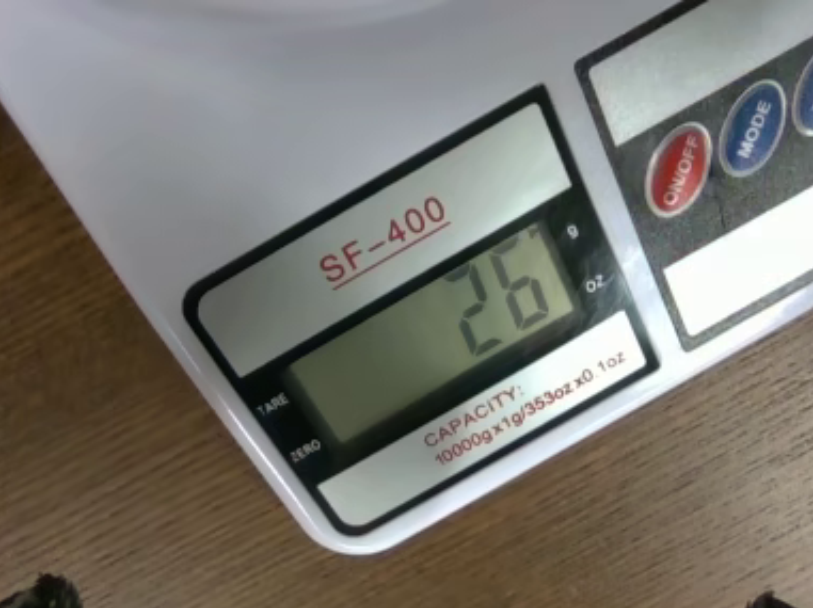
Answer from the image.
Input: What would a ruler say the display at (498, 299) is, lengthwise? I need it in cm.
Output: 4.9 centimetres
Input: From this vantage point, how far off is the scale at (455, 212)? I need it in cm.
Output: 11.4 centimetres
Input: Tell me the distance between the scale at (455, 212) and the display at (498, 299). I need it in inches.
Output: 0.7 inches
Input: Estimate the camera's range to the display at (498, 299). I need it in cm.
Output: 12.1 centimetres
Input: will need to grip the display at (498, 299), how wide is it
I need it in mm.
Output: 17 millimetres
